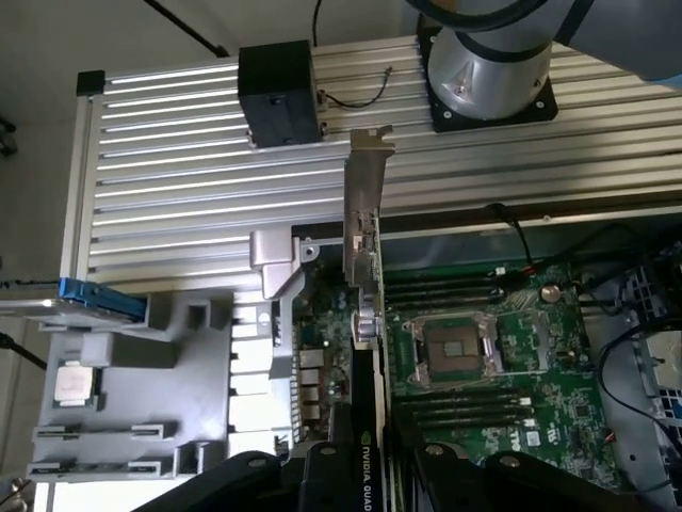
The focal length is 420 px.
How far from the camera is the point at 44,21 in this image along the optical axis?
45.23 inches

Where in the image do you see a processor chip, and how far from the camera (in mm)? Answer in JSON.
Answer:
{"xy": [71, 381], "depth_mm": 471}

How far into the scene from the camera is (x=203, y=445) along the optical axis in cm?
43.6

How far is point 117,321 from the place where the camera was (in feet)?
1.463

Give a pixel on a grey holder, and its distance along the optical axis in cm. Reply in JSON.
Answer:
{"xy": [203, 362], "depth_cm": 48.0}

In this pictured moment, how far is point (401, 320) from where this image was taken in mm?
460

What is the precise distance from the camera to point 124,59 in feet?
4.247

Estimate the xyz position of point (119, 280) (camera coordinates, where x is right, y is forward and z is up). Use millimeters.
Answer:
(-277, 523, -24)

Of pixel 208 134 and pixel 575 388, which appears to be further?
pixel 208 134

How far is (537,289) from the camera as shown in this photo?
45.8cm

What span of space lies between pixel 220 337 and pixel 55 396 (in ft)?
0.631

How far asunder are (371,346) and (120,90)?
2.038 feet

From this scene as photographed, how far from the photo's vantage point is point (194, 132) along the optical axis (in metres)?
0.569

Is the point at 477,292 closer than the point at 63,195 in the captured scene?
Yes

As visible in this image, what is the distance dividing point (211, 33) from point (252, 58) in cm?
91.7

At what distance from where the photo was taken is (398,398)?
0.440 meters

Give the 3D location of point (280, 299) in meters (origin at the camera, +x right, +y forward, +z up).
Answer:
(-0.048, 0.340, -0.031)

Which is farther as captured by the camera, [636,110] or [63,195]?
[63,195]
